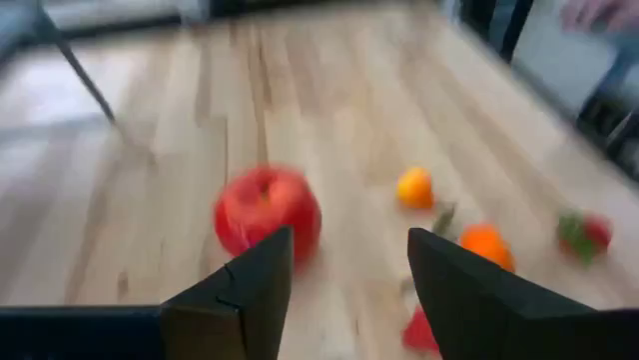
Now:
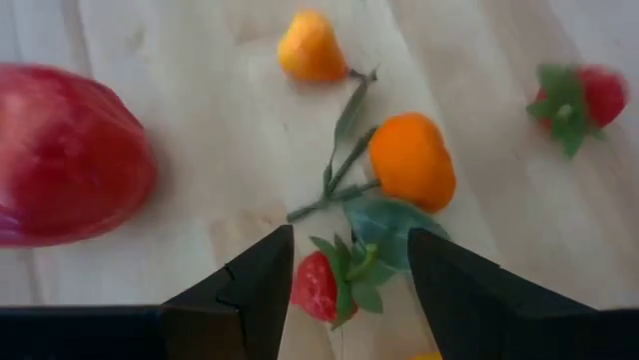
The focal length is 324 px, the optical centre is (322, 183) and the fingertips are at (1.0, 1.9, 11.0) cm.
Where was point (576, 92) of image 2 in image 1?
[579, 228]
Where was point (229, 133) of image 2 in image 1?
[359, 232]
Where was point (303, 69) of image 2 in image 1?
[413, 197]
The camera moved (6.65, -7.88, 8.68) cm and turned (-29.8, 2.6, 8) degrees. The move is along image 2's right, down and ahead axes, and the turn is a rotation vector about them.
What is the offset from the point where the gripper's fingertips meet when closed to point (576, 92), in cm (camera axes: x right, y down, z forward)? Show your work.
Same point in image 1: (579, 228)
Lens distortion: small
With the camera's turn undone = (579, 228) rotated by (29.8, -2.6, -8) degrees = (571, 15)
Shift in y = 15 - 92 = -77 px
Pixels from centre = 15 - 183 = -168 px
Depth = (focal length × move down - pixels from centre × move ahead) / shift = (324 × (-7.88) - (-168) × 8.68) / (-77) = (-2553.12 - (-1458.24)) / (-77) = -1094.88 / (-77) = 14.2 cm
Right of the camera ≈ 11.3 cm
Down from the camera ≈ -4.1 cm
Offset = (right, down, depth) - fingertips = (11.3, -4.1, 14.2) - (1.0, 1.9, 11.0) = (10.3, -6.0, 3.2) cm
Would closing now pinch that exact spot? no
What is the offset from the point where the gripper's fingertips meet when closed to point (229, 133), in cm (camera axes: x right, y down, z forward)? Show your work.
Same point in image 1: (359, 232)
Lens distortion: small
With the camera's turn undone = (359, 232) rotated by (29.8, -2.6, -8) degrees = (340, 53)
Shift in x = 340 - 229 = 111 px
Pixels from centre = 340 - 322 = 18 px
Depth = (focal length × move right - pixels from centre × move ahead) / shift = (324 × 6.65 - 18 × 8.68) / 111 = (2154.6 - 156.24) / 111 = 1998.36 / 111 = 18.0 cm
Right of the camera = (x - centre x) × depth / focal length = (229 - 322) × 18.0 / 324 = -5.2 cm
Down from the camera = (y - centre y) × depth / focal length = (133 - 183) × 18.0 / 324 = -2.8 cm
Offset = (right, down, depth) - fingertips = (-5.2, -2.8, 18.0) - (1.0, 1.9, 11.0) = (-6.2, -4.7, 7.0) cm
Would closing now pinch that exact spot? no
